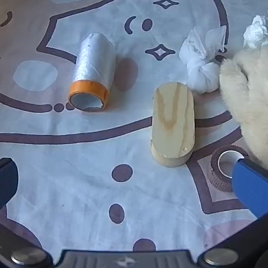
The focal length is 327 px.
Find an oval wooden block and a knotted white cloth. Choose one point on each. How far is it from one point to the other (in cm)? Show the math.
Oval wooden block: pixel (173, 123), depth ≈ 33.2 cm
Knotted white cloth: pixel (202, 58), depth ≈ 36.9 cm
Difference in the image plane ≈ 8.2 cm
Depth difference = 36.9 - 33.2 = 3.7 cm
Straight-line distance = √(difference in the image plane² + depth difference²) = √(8.2² + 3.7²) = 9.0 cm
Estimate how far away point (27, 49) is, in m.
0.445
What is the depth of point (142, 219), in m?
0.296
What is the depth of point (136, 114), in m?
0.367
